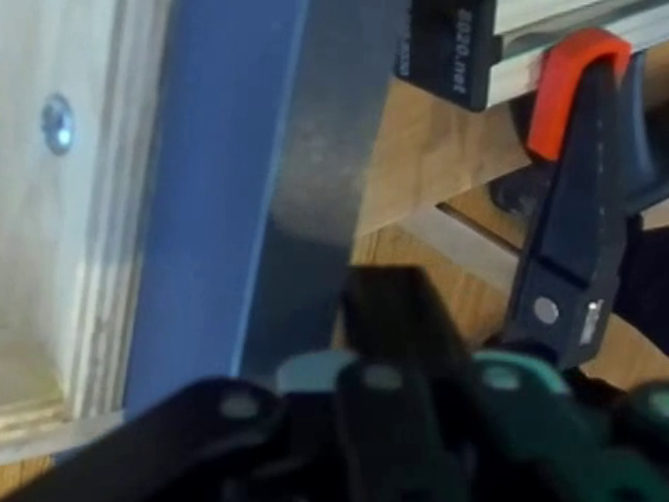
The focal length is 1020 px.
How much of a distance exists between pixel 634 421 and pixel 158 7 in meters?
0.086

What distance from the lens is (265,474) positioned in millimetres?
119

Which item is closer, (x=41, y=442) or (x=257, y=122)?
(x=257, y=122)

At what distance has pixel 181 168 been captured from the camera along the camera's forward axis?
15.6 cm

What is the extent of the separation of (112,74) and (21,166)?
3.4 cm

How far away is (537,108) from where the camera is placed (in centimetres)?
32.0

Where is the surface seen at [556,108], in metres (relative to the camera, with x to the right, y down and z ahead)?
(0.065, -0.043, 0.316)

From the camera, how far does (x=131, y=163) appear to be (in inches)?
6.20

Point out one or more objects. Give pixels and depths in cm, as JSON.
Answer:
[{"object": "clamp", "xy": [573, 194], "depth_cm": 32.6}]

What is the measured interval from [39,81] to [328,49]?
0.057 metres

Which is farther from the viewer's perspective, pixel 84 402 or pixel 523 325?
pixel 523 325

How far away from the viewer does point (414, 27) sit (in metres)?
0.308

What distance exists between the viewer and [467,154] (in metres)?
0.366

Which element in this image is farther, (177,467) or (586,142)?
(586,142)

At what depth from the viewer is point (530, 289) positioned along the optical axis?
0.345 meters

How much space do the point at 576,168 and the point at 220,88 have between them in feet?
0.650

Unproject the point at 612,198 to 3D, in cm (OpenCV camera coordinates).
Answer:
(8.3, -1.6, 32.6)

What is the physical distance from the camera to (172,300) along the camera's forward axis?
16.2 cm
